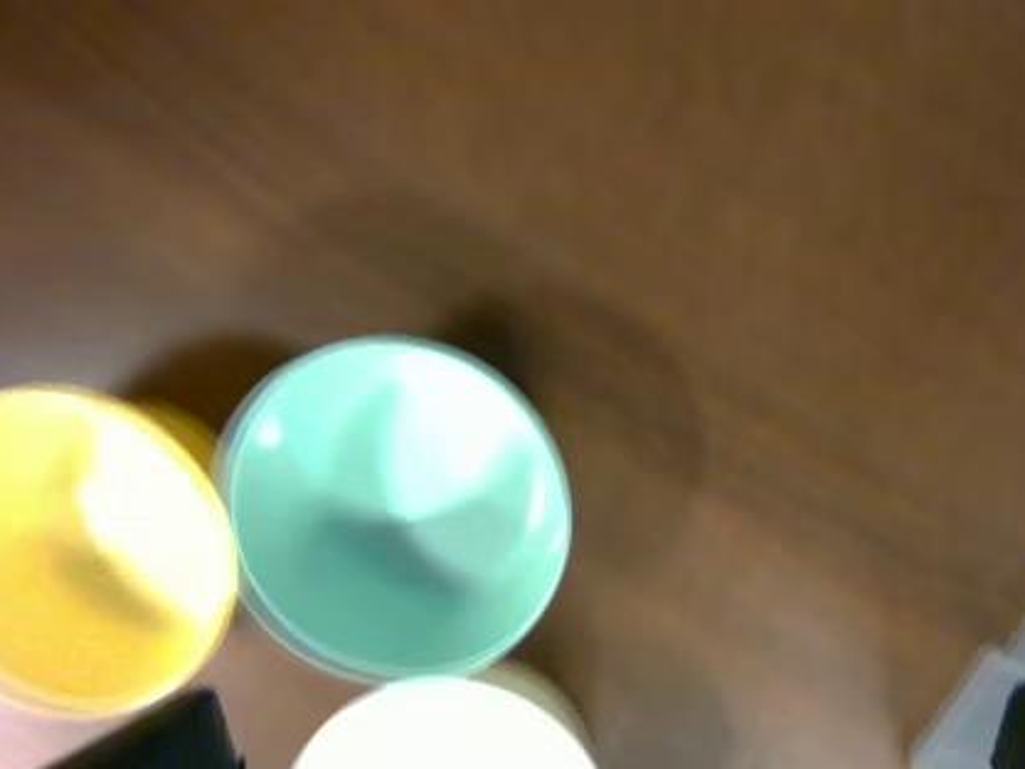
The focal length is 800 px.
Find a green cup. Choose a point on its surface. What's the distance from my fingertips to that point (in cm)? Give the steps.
Where the fingertips would meet: pixel (617, 729), depth ≈ 9.5 cm
Green cup: pixel (390, 467), depth ≈ 31.3 cm
Ahead = object depth - fingertip depth = 31.3 - 9.5 = 21.8 cm
Right of the fingertips ≈ -9.1 cm
Down from the fingertips ≈ -2.6 cm
Total distance = sqrt(ahead^2 + right^2 + down^2) = sqrt(21.8^2 + (-9.1)^2 + (-2.6)^2) = 23.8 cm
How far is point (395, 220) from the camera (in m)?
0.299
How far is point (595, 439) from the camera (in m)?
0.310
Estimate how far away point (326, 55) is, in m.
0.290
